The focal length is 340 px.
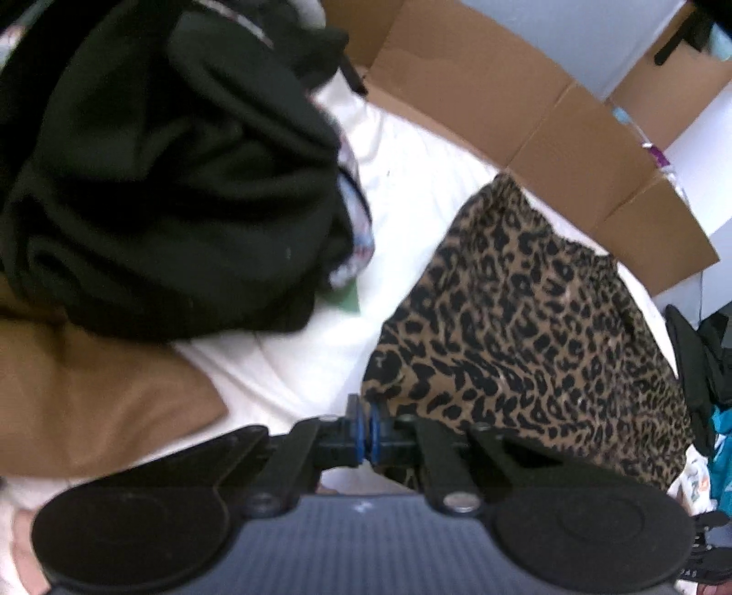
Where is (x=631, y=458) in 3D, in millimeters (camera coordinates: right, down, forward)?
(292, 152, 255)

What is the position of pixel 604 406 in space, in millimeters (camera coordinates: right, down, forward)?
(244, 89, 269)

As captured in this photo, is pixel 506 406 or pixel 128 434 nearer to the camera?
pixel 128 434

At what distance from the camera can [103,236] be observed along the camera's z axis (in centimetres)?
8.9

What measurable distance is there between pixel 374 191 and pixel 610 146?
42.7 centimetres

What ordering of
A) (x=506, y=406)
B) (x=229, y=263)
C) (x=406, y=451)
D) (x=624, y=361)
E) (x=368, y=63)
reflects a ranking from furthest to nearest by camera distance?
(x=368, y=63), (x=624, y=361), (x=506, y=406), (x=229, y=263), (x=406, y=451)

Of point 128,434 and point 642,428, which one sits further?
point 642,428

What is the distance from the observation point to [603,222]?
1.598 ft

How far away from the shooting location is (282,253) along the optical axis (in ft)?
0.49

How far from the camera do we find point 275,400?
17.2 cm

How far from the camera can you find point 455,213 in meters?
0.31

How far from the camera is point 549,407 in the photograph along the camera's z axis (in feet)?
0.78

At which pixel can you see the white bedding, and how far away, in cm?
(403,183), 30.2 cm

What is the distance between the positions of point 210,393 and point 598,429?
1.050 ft

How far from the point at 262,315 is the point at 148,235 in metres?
0.08

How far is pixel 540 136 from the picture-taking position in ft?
1.40

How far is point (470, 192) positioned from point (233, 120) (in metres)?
0.29

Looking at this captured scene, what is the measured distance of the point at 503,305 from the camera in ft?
0.91
